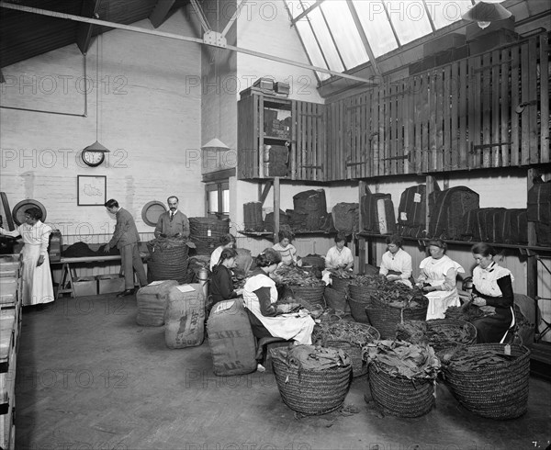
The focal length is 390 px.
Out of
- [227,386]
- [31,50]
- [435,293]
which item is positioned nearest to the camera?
[227,386]

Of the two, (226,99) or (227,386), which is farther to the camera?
(226,99)

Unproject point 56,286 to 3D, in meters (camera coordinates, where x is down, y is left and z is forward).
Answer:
(1.38, 4.88, 8.66)

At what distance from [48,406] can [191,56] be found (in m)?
9.77

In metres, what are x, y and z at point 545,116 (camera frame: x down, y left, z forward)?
(-1.45, -3.61, 5.18)

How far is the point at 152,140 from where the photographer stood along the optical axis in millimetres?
10398

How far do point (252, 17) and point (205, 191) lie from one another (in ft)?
15.1

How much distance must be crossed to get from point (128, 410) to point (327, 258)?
192 inches

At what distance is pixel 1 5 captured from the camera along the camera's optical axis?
5410 millimetres

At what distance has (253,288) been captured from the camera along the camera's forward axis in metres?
4.50

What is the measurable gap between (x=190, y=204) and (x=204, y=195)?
1.54 feet

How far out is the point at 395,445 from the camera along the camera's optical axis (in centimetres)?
321

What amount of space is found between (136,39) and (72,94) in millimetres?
2286

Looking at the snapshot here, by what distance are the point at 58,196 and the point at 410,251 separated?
8146 millimetres

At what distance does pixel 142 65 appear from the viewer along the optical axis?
1032cm

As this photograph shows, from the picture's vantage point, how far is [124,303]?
318 inches

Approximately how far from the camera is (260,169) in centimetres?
859

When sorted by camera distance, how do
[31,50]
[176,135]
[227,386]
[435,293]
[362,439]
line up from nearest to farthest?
1. [362,439]
2. [227,386]
3. [435,293]
4. [31,50]
5. [176,135]

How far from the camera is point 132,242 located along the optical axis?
8.49 metres

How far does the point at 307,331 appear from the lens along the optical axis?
4.47m

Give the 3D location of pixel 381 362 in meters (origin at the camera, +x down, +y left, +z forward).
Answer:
(1.28, -0.99, 3.62)

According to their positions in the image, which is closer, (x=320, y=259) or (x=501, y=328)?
(x=501, y=328)

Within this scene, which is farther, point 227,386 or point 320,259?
point 320,259
